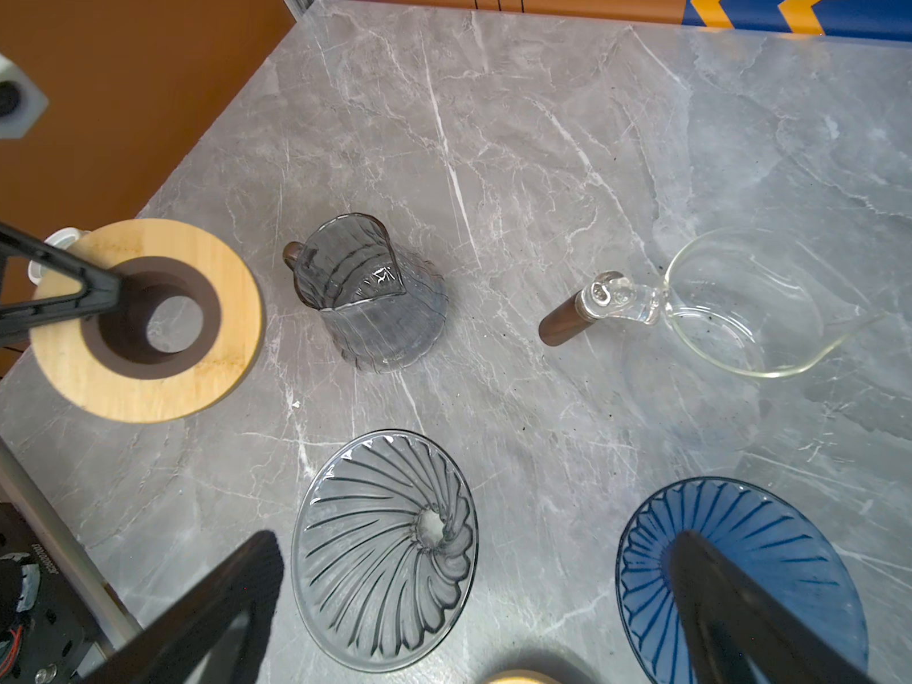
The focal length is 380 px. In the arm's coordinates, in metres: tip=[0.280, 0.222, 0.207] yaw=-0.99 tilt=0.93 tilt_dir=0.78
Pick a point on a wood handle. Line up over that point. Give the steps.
Wood handle: at (564, 321)
Where the gripper would land: (549, 532)
Error right in the picture ≈ 0.025 m
Error up in the picture ≈ 0.114 m
Picture right, in the arm's axes = (cos(yaw), sin(yaw)) = (cos(-0.99), sin(-0.99)) = (0.549, -0.836)
Picture up, in the arm's axes = (-sin(yaw), cos(yaw)) = (0.836, 0.549)
Move = error right × picture right + error up × picture up = 0.025 × (0.549, -0.836) + 0.114 × (0.836, 0.549) = (0.109, 0.042) m
New position = tip + move = (0.280, 0.222) + (0.109, 0.042) = (0.389, 0.264) m
Distance to move = √(0.109² + 0.042²) = 0.117 m
Lined up already (within 0.02 m)? 0.117 ≥ 0.02, so no
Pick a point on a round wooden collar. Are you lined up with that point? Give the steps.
Round wooden collar: at (131, 383)
Where the gripper would land: (549, 532)
Error right in the picture ≈ -0.191 m
Error up in the picture ≈ 0.066 m
Picture right, in the arm's axes = (cos(yaw), sin(yaw)) = (cos(-0.99), sin(-0.99)) = (0.549, -0.836)
Picture up, in the arm's axes = (-sin(yaw), cos(yaw)) = (0.836, 0.549)
Move = error right × picture right + error up × picture up = -0.191 × (0.549, -0.836) + 0.066 × (0.836, 0.549) = (-0.050, 0.196) m
New position = tip + move = (0.280, 0.222) + (-0.050, 0.196) = (0.230, 0.418) m
Distance to move = √((-0.050)² + 0.196²) = 0.202 m
Lined up (within 0.02 m)? 0.202 ≥ 0.02, so no
